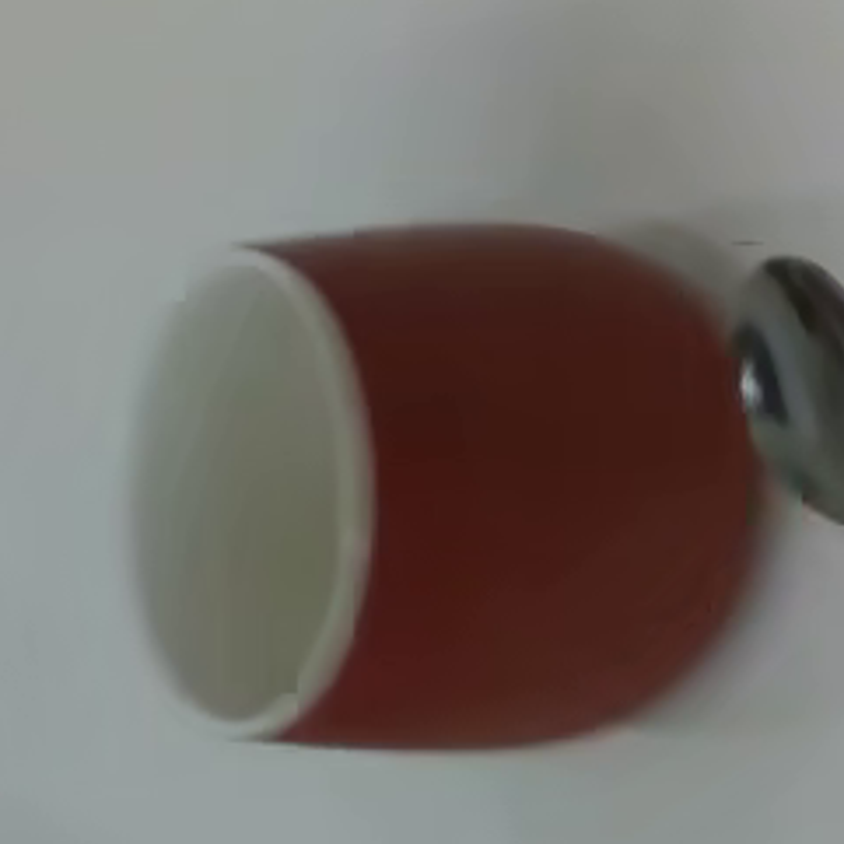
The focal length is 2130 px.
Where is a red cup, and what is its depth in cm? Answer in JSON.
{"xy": [453, 481], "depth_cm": 31.8}
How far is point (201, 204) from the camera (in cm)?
50.1
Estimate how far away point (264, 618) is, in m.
0.368
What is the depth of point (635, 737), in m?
0.394
